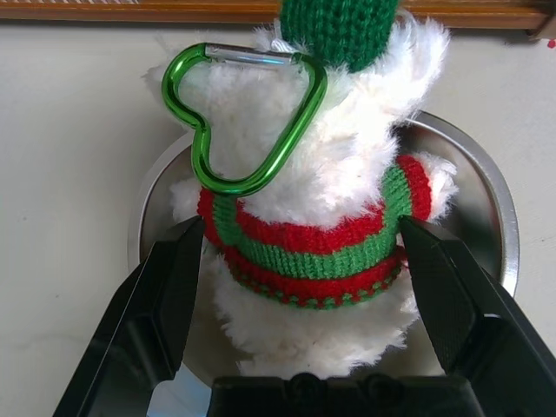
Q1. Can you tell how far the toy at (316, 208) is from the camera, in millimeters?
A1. 94 mm.

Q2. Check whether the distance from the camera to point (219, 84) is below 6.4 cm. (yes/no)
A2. No

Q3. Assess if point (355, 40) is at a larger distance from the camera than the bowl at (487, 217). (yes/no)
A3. No

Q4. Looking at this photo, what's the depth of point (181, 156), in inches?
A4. Around 5.1 in.

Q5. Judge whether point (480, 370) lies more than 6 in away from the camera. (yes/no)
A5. No

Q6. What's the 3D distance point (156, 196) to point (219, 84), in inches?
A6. About 2.4 in.

